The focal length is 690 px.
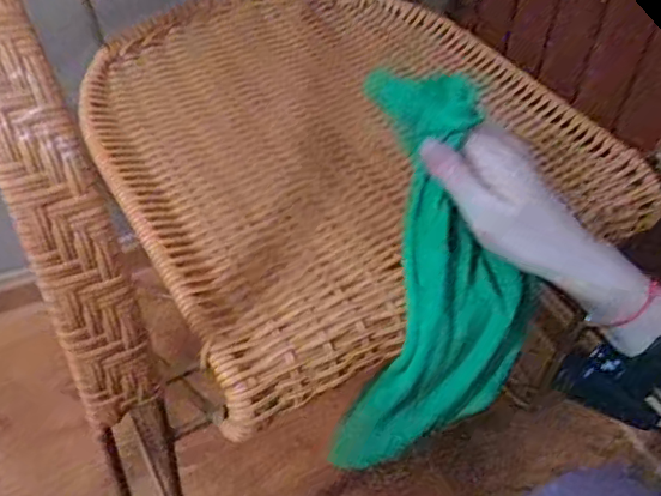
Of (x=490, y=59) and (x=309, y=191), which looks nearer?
(x=309, y=191)

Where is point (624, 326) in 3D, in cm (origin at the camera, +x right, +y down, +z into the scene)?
(19.0, 5.1, 44.6)

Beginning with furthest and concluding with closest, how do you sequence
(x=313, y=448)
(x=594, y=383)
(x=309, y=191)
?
1. (x=313, y=448)
2. (x=309, y=191)
3. (x=594, y=383)

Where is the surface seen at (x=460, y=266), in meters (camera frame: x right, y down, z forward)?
(0.089, 0.013, 0.472)

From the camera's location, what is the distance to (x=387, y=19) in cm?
70.7

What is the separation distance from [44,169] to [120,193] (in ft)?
0.592

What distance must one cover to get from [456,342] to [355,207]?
129 millimetres

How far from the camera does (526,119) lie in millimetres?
635

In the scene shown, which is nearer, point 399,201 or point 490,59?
point 399,201

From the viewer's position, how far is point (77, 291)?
34.6cm

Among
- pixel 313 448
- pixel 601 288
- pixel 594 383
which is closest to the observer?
pixel 601 288

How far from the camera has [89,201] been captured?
336mm

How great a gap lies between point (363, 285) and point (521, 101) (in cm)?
28.7

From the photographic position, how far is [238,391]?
1.371 feet

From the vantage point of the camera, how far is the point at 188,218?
1.656 ft

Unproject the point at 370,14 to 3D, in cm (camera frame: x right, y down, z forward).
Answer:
(4.2, -24.3, 72.1)

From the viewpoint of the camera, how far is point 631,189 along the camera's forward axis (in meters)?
0.571

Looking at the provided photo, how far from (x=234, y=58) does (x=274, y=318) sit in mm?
312

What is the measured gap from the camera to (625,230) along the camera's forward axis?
56.3cm

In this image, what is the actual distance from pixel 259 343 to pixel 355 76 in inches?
13.35

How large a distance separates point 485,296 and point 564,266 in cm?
7.0

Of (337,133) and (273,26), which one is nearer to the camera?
(337,133)

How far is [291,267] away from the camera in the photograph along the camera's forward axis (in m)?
0.482
